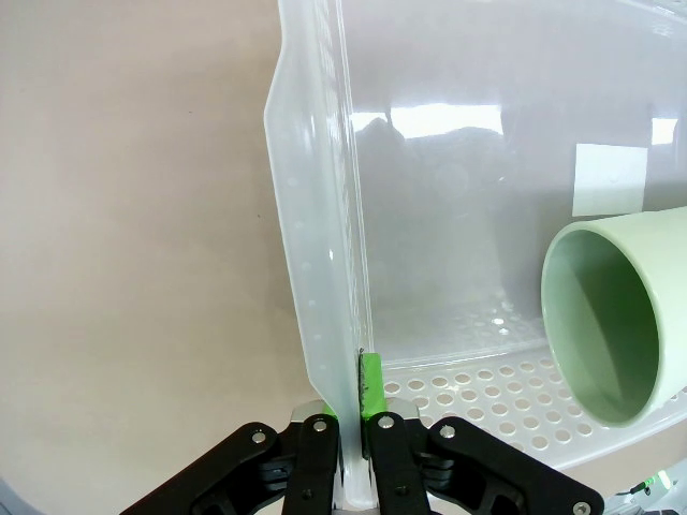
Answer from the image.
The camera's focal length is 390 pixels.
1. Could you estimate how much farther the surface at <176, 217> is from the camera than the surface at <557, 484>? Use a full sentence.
The range offset of the surface at <176, 217> beyond the surface at <557, 484> is 3.7 inches.
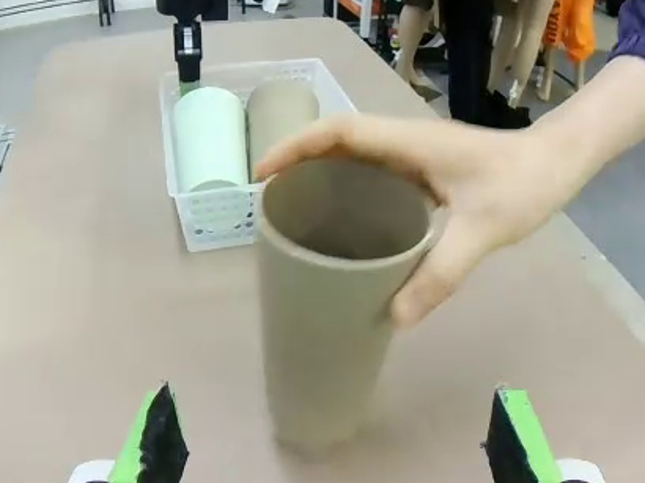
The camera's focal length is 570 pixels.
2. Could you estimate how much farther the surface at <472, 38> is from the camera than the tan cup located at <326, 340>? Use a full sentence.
The range offset of the surface at <472, 38> beyond the tan cup located at <326, 340> is 69.5 inches.
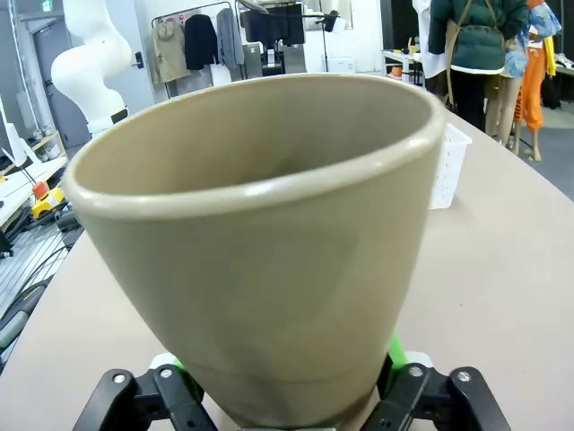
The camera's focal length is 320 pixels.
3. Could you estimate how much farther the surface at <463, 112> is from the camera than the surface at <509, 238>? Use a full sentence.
The range offset of the surface at <463, 112> beyond the surface at <509, 238> is 55.4 inches.
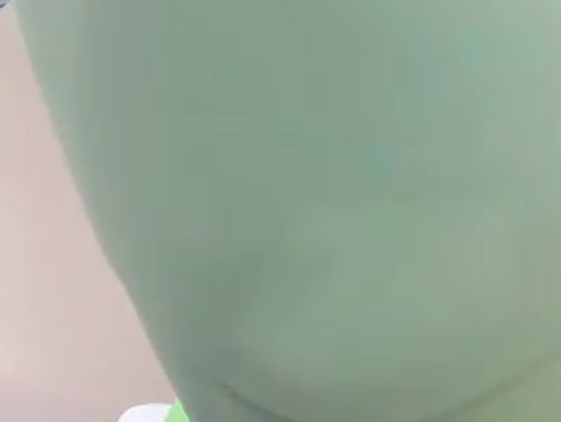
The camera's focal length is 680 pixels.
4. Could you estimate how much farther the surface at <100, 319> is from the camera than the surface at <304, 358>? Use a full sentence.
The range offset of the surface at <100, 319> beyond the surface at <304, 358> is 7.1 inches.
